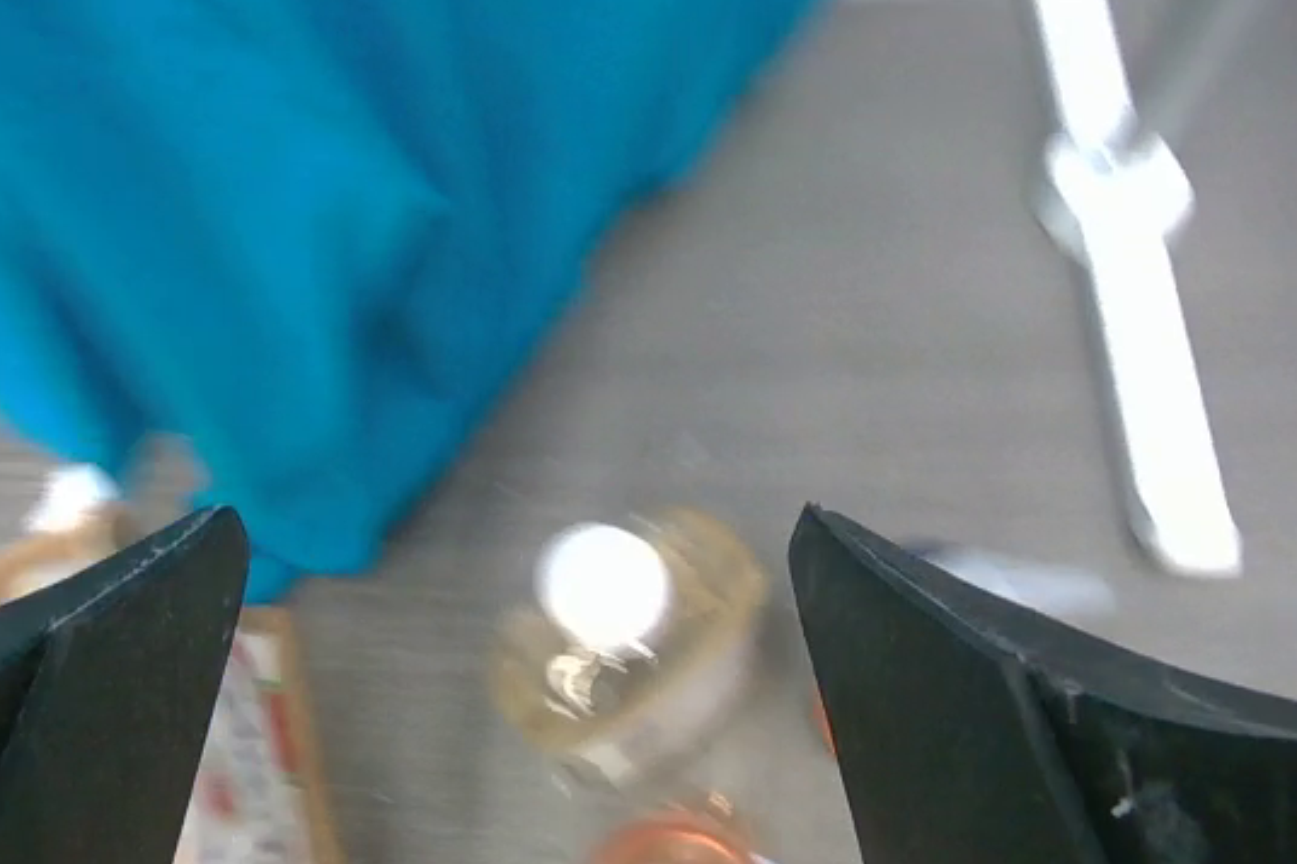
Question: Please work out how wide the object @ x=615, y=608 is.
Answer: 3.4 cm

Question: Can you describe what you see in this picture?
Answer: Between my two dark gripper fingers is a blurry view of a grey surface with a blue cloth, a long white object, a shiny clear item with a bright round spot, and a partly hidden box-like item.

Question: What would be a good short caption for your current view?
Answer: Blurry gripper view of a cluttered grey surface

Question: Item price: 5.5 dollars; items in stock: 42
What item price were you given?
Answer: The item price I was given is 5.5 dollars.

